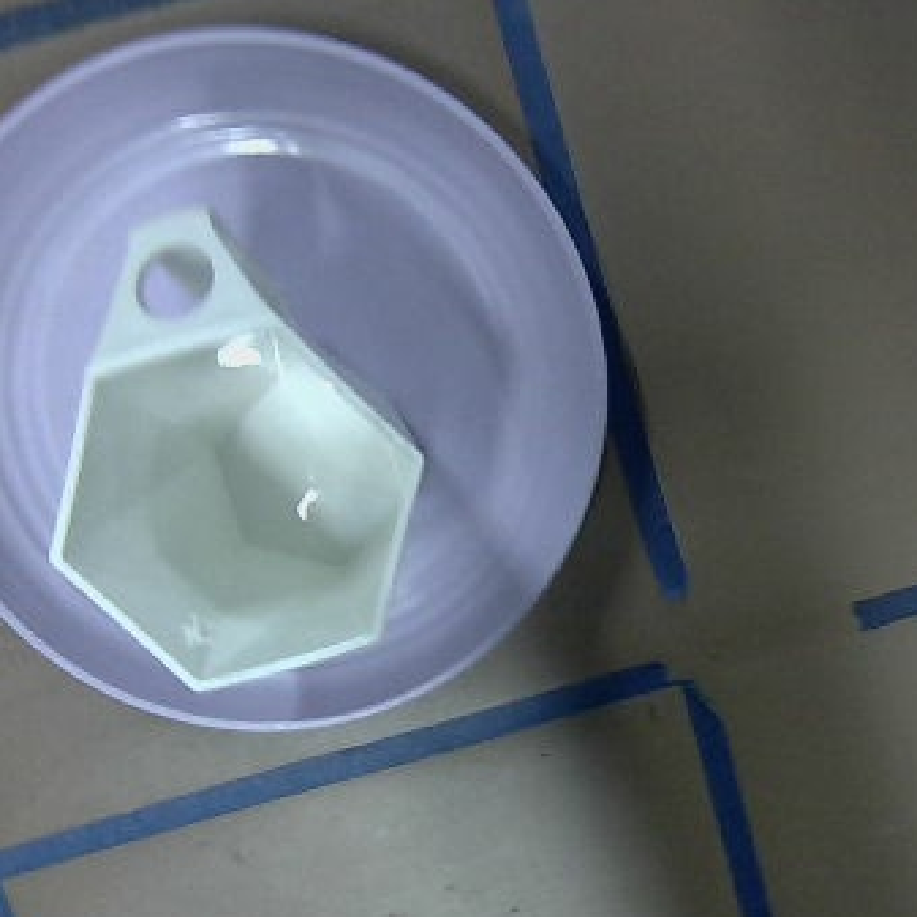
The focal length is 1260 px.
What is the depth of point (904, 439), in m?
0.402
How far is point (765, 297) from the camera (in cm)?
39.1
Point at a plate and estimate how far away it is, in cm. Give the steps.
Pixel: (417, 254)
Opposite edges: (251, 28), (251, 727)
Apparent size = 727 − 28 = 699 px
Physical size ≈ 20.0 cm
Depth = focal length × physical size ÷ apparent size = 1260 × 20.0 ÷ 699 = 36.1 cm
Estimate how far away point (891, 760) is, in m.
0.421
